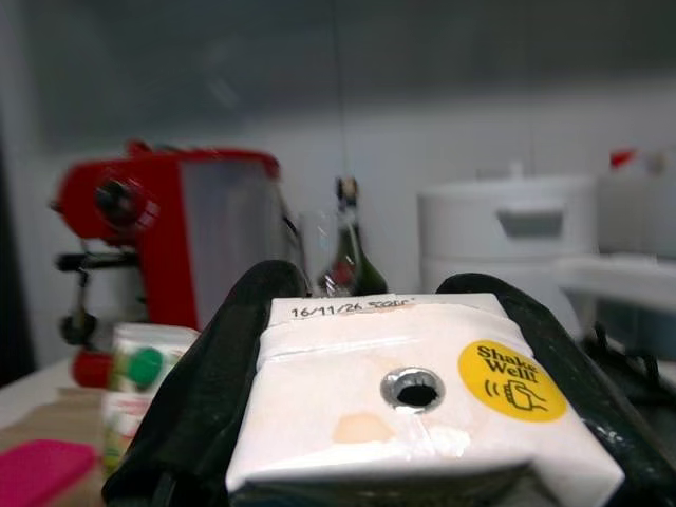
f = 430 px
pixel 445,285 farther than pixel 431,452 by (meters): 0.036
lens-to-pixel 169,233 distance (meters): 0.450
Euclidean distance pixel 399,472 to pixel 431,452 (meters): 0.005
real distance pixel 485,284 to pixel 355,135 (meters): 0.563
